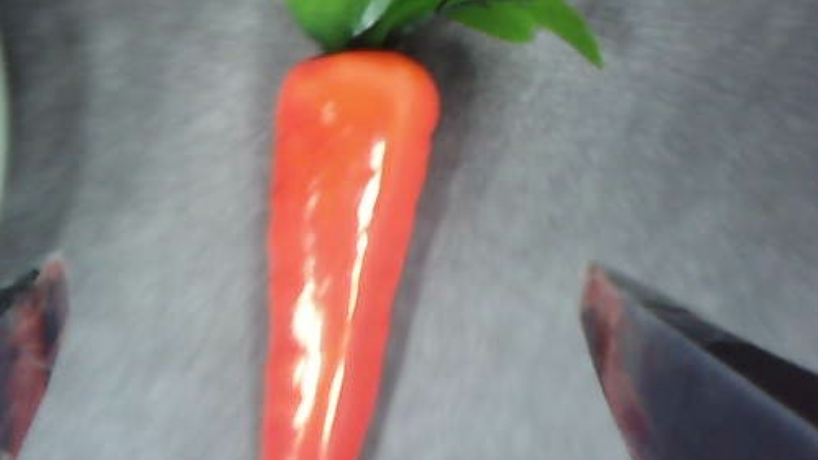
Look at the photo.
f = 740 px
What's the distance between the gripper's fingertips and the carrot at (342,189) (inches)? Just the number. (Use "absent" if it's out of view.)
1.9
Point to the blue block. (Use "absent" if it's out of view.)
absent
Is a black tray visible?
No
